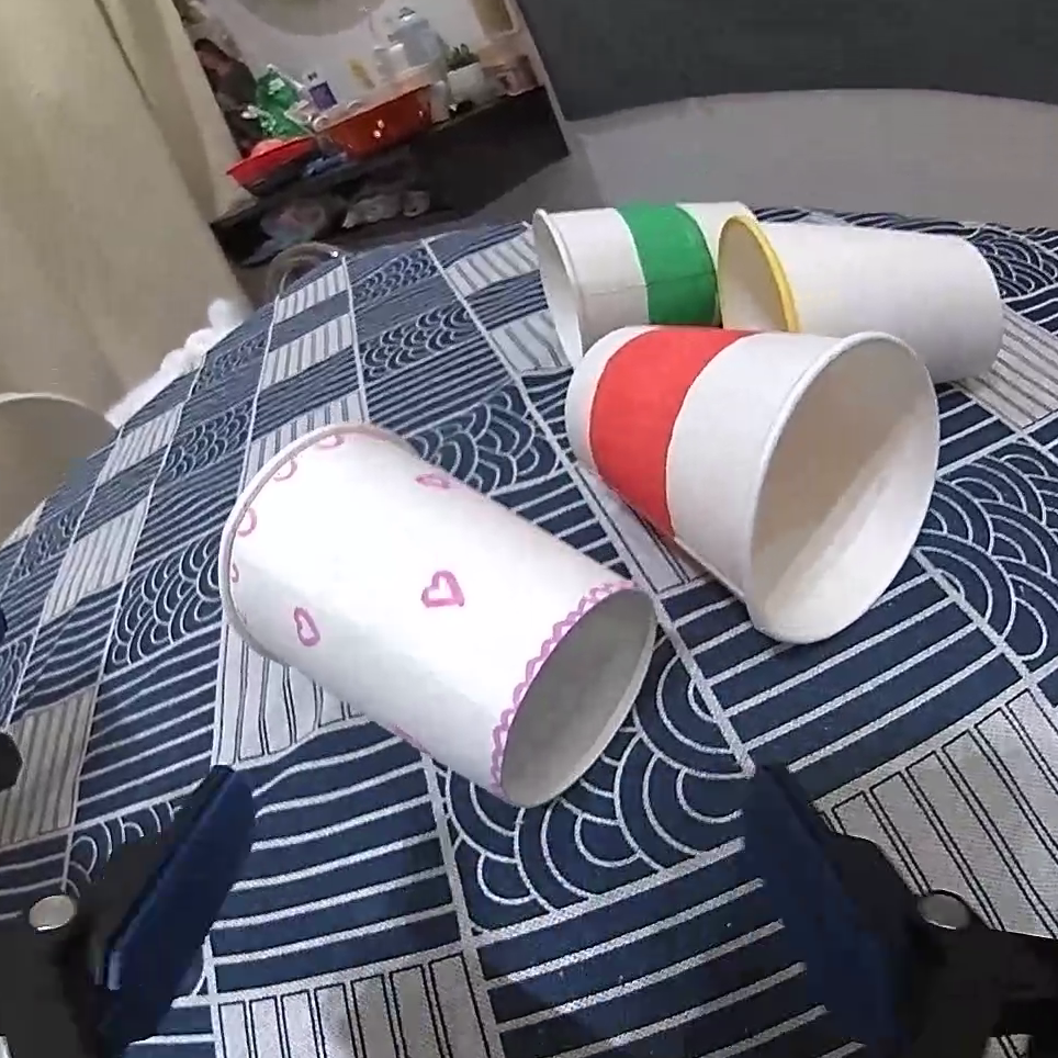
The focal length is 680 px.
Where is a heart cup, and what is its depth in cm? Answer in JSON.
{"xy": [426, 619], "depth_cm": 13.1}
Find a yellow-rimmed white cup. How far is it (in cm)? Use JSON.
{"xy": [865, 290], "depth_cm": 16.4}
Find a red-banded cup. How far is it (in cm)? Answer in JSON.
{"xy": [755, 465], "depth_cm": 12.5}
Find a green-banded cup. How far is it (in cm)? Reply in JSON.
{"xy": [634, 268], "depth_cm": 23.3}
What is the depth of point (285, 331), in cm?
49.9
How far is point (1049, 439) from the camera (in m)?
0.16
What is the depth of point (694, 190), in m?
0.89
